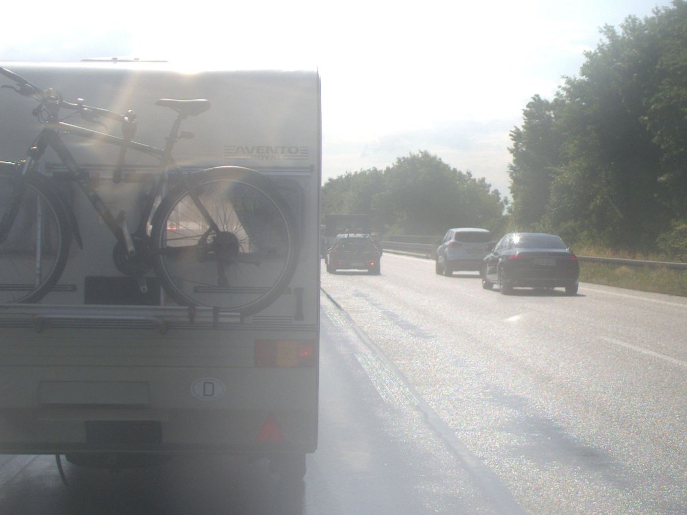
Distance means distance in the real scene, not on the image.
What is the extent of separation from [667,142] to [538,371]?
4586cm

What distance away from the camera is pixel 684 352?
21349 millimetres

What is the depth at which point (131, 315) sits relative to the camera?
7898mm

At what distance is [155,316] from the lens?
798 cm

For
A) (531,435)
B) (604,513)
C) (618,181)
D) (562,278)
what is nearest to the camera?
(604,513)

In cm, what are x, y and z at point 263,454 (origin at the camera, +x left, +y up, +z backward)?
(39, -96, -819)

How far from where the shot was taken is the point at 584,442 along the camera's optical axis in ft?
41.0

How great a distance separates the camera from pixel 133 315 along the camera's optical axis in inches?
309

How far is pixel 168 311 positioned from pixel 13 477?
111cm

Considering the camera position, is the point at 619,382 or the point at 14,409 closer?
the point at 14,409

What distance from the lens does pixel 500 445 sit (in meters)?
12.0

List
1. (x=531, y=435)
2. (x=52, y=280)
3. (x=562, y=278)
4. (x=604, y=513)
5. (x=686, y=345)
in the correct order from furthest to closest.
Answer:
(x=562, y=278) → (x=686, y=345) → (x=531, y=435) → (x=604, y=513) → (x=52, y=280)

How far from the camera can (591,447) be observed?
11.9m

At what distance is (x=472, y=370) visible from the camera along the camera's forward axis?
18.3 metres

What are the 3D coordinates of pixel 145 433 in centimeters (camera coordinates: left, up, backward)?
(96, -85, -810)

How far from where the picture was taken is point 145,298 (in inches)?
317

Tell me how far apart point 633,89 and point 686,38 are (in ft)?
32.7

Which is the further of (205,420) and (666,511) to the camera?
(666,511)

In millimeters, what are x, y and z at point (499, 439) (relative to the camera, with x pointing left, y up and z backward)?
(-1126, -1306, -12123)

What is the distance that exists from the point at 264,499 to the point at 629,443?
4595 mm

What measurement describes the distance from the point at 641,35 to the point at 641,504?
60240mm

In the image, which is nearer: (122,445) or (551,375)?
(122,445)

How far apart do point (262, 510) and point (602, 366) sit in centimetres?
1146
